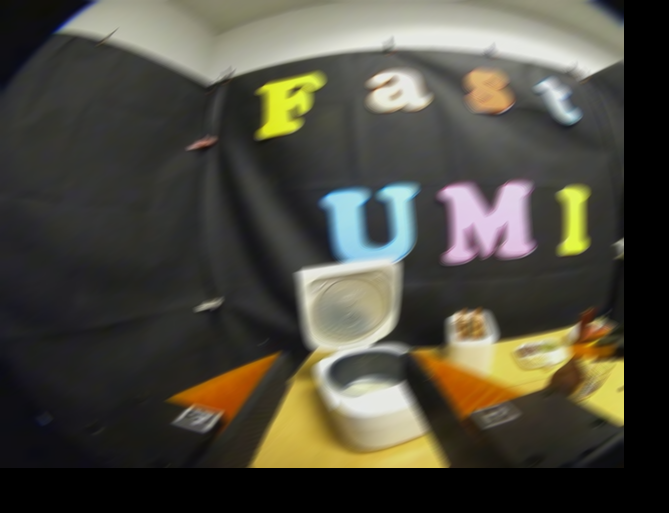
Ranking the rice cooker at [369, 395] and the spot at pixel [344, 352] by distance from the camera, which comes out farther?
The spot at pixel [344, 352].
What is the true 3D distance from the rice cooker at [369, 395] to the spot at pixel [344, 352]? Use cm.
22.6 cm.
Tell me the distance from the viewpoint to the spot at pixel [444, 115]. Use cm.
79.4 cm.
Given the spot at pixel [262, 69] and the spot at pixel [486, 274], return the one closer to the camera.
The spot at pixel [486, 274].
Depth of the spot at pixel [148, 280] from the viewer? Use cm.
71.8 cm.
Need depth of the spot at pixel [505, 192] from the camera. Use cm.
73.5 cm.
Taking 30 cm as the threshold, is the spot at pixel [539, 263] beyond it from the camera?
Yep.
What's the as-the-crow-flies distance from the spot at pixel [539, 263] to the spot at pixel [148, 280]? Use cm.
139.6 cm.
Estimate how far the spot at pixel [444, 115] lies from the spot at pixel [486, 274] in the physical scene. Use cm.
69.8 cm.
